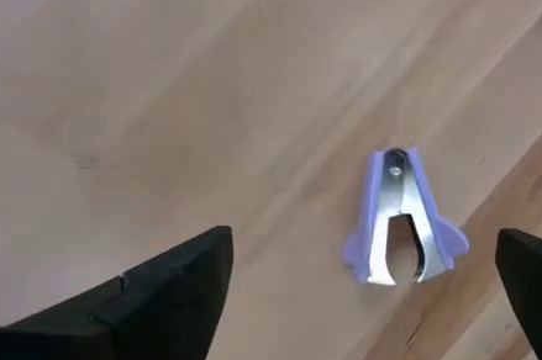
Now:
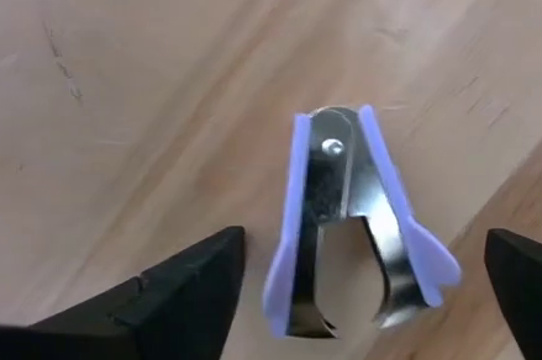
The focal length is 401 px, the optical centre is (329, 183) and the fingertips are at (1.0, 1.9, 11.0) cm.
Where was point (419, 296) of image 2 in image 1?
[440, 262]
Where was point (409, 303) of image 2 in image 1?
[434, 267]
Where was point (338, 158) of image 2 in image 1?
[397, 178]
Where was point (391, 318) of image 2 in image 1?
[423, 275]
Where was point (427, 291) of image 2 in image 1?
[446, 259]
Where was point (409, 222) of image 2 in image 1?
[436, 217]
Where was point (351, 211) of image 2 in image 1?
[402, 210]
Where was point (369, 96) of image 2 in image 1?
[411, 141]
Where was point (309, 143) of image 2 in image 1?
[382, 169]
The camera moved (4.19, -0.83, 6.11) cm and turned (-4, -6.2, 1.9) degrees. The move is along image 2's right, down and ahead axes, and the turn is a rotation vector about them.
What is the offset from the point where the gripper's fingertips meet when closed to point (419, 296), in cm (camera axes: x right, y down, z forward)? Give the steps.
Same point in image 1: (440, 262)
Lens distortion: small
Corrected for the turn = (440, 262) rotated by (4, 6.2, -1.9) degrees = (489, 231)
Shift in x = 489 - 419 = 70 px
Pixels from centre = 489 - 329 = 160 px
Depth = (focal length · move right - pixels from centre · move ahead) / shift = (401 · 4.19 - 160 · 6.11) / 70 = (1680.19 - 977.6) / 70 = 702.59 / 70 = 10.0 cm
Right of the camera = (x - centre x) · depth / focal length = (419 - 329) · 10.0 / 401 = 2.2 cm
Down from the camera = (y - centre y) · depth / focal length = (296 - 183) · 10.0 / 401 = 2.8 cm
Offset = (right, down, depth) - fingertips = (2.2, 2.8, 10.0) - (1.0, 1.9, 11.0) = (1.2, 0.9, -1.0) cm
Would the fingertips close on that exact spot? yes
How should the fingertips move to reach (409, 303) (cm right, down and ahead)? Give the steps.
Same point in image 1: (434, 267)
Lens distortion: small
Corrected for the turn = (434, 267) rotated by (4, 6.2, -1.9) degrees = (483, 236)
Shift in x = 483 - 409 = 74 px
Pixels from centre = 483 - 329 = 154 px
Depth = (focal length · move right - pixels from centre · move ahead) / shift = (401 · 4.19 - 154 · 6.11) / 74 = (1680.19 - 940.94) / 74 = 739.25 / 74 = 10.0 cm
Right of the camera = (x - centre x) · depth / focal length = (409 - 329) · 10.0 / 401 = 2.0 cm
Down from the camera = (y - centre y) · depth / focal length = (303 - 183) · 10.0 / 401 = 3.0 cm
Offset = (right, down, depth) - fingertips = (2.0, 3.0, 10.0) - (1.0, 1.9, 11.0) = (1.0, 1.1, -1.0) cm
Would the fingertips close on that exact spot? yes
